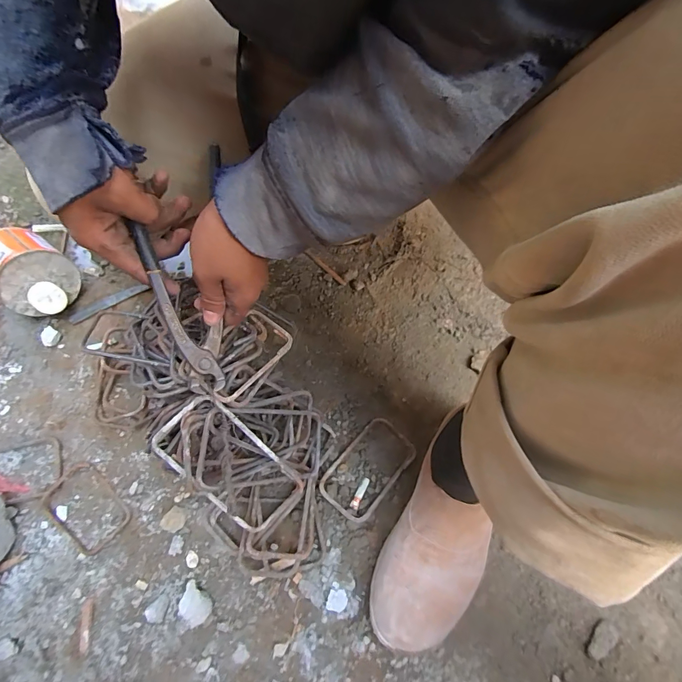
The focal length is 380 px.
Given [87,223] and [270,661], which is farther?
[270,661]

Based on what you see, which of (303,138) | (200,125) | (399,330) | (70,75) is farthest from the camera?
(399,330)

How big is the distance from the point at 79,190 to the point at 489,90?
26.7 centimetres

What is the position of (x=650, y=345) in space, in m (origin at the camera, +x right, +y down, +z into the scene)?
(0.101, 0.001, 0.125)

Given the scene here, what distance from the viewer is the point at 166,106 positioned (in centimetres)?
34.7

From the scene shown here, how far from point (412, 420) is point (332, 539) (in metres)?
0.174

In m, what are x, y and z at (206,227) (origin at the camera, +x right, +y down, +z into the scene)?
(-0.103, -0.087, 0.294)

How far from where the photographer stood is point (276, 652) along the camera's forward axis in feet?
1.306

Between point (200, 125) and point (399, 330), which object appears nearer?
point (200, 125)

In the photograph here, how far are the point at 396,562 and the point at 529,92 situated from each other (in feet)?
1.319

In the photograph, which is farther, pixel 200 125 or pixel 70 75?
pixel 200 125

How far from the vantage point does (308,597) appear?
1.364ft

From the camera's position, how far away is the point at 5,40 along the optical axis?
235 millimetres

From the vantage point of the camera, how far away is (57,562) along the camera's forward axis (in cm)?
42.9

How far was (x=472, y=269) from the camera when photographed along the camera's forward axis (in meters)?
0.606

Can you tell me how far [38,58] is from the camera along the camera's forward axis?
0.814 ft

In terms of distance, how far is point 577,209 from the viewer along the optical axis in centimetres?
14.0

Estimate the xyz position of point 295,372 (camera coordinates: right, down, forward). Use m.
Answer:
(-0.065, 0.045, 0.543)

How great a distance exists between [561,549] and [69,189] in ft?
1.229

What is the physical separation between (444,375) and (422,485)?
174mm

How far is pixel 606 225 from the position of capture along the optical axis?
11.5 centimetres

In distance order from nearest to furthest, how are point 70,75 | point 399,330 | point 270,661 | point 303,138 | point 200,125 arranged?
1. point 303,138
2. point 70,75
3. point 200,125
4. point 270,661
5. point 399,330

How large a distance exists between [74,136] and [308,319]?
1.187 feet
